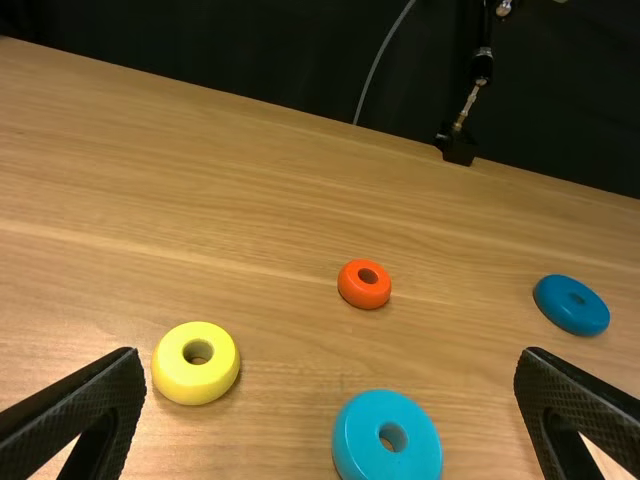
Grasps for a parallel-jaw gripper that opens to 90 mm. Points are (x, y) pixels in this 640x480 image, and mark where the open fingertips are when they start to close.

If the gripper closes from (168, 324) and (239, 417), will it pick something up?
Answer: Yes

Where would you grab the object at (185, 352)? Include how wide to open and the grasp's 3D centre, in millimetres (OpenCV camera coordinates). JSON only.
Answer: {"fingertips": [[132, 369], [255, 372]], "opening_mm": 69, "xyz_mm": [-74, 78, 227]}

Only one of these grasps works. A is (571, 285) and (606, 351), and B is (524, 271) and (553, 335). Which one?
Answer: A

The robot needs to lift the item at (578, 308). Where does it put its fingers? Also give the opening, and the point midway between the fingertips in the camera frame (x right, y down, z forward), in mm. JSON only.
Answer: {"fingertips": [[526, 278], [611, 342]], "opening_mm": 89, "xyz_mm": [234, 68, 374]}

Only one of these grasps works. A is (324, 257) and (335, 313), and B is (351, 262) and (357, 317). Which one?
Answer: B

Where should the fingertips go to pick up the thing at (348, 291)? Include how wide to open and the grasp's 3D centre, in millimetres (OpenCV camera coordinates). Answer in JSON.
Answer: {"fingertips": [[326, 272], [399, 307]], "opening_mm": 65, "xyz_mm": [31, 42, 318]}

